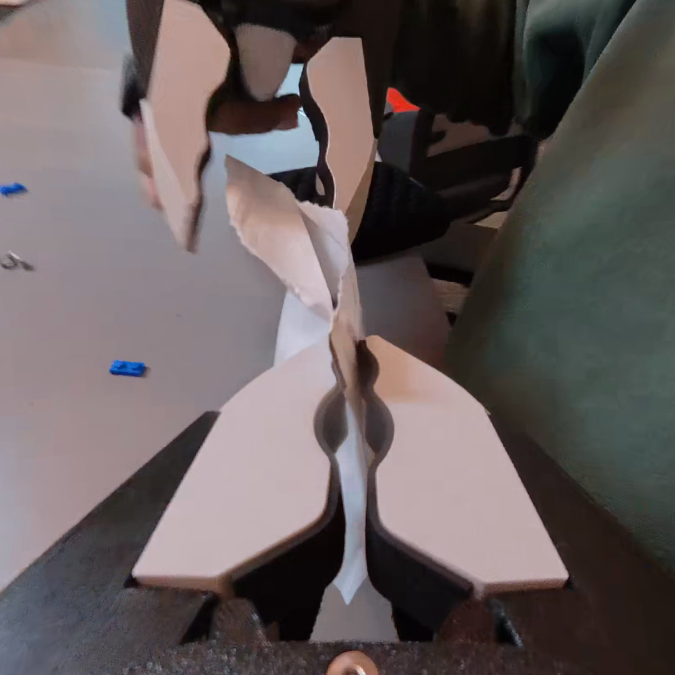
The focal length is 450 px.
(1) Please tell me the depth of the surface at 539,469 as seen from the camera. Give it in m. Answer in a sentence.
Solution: Measured from the camera, the surface at 539,469 is 0.078 meters away.
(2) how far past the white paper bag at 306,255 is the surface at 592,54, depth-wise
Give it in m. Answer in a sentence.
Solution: With the white paper bag at 306,255 set to zero depth, the surface at 592,54 sits at 0.128 meters.
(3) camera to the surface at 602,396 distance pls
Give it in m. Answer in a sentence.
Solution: The distance between the camera and the surface at 602,396 comes out to 0.169 meters.
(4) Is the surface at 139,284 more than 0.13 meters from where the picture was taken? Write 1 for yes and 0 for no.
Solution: 1
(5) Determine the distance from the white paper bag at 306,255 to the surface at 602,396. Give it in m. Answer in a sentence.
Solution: As the crow flies, the white paper bag at 306,255 to the surface at 602,396 is 0.126 meters.
